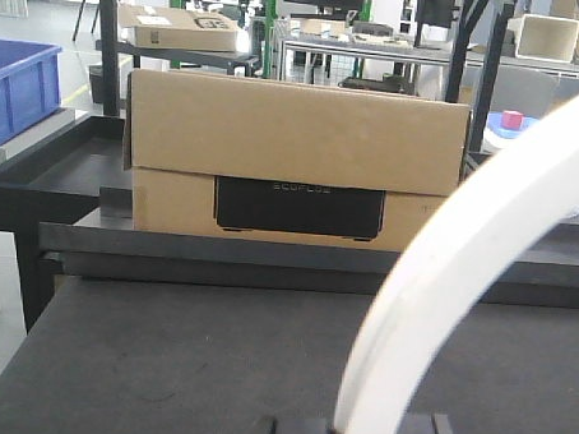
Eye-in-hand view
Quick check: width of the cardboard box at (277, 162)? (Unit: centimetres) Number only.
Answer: 21.6
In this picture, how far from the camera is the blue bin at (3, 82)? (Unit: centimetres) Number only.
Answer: 133.7
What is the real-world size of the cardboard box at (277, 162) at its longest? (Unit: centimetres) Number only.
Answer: 45.0
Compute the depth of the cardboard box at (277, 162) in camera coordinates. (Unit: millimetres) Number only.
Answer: 871
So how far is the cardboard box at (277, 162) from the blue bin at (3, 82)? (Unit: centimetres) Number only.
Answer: 81.4
